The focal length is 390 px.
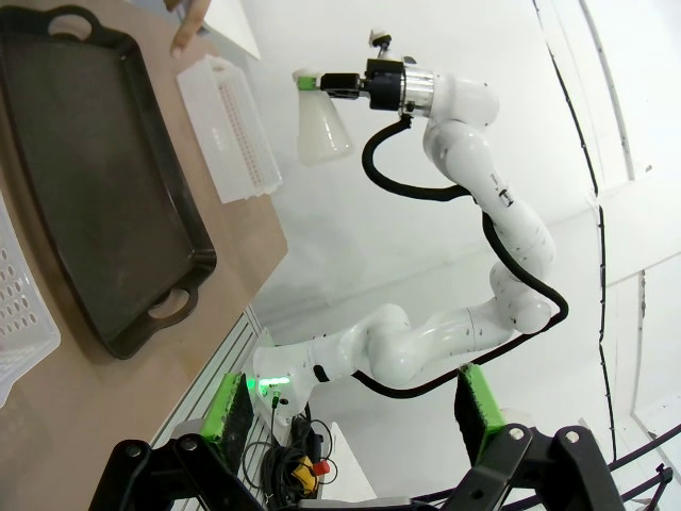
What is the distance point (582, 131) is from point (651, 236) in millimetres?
698

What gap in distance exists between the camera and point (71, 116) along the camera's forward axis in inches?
13.73

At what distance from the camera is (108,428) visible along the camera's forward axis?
0.974ft

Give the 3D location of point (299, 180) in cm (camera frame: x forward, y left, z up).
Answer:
(168.1, 17.7, 35.3)

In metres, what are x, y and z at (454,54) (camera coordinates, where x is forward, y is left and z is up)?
(1.414, -0.482, 0.859)

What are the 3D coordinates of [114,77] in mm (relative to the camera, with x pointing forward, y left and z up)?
(440, 319, 259)

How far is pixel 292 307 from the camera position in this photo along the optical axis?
1.909 m

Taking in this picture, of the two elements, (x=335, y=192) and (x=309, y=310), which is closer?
(x=335, y=192)

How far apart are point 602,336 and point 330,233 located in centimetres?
159.2

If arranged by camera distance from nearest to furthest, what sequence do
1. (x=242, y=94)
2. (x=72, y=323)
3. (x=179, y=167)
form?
(x=72, y=323)
(x=179, y=167)
(x=242, y=94)

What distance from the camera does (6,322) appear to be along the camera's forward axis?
0.664 feet

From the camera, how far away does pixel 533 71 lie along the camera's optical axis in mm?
1394

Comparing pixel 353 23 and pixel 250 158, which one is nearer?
pixel 250 158

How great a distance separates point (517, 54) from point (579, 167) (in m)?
0.578

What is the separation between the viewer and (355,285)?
6.067 ft

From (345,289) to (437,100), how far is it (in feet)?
4.354

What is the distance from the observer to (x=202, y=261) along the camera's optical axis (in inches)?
21.77

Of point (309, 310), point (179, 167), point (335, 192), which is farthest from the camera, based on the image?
point (309, 310)

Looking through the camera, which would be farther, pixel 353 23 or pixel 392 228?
pixel 392 228

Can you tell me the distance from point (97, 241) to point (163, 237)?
0.127m

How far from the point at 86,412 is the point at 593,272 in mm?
2029

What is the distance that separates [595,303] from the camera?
1701 mm

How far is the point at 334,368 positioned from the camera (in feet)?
3.029
